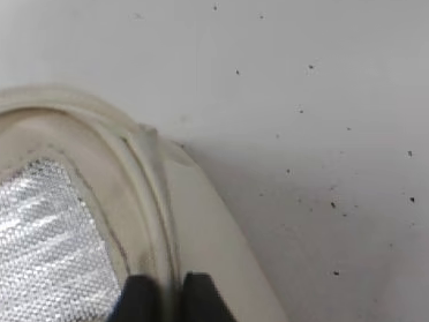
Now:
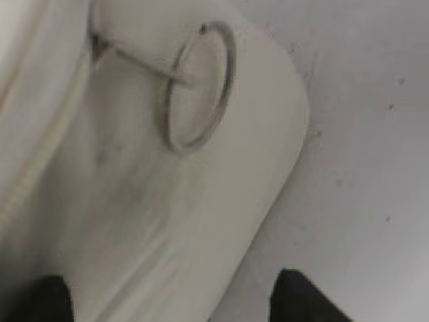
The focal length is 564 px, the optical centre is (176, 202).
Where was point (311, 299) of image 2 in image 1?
on the gripper
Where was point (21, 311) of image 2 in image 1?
on the gripper
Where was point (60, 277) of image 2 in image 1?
on the gripper
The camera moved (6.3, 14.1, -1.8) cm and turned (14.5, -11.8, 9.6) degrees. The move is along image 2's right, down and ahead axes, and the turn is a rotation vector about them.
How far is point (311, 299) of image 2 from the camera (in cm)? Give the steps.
In image 1: it moves with the camera, so can't triangulate
Estimated depth ≈ 10.3 cm
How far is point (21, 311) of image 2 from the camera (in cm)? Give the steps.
In image 1: it moves with the camera, so can't triangulate
Estimated depth ≈ 10.1 cm
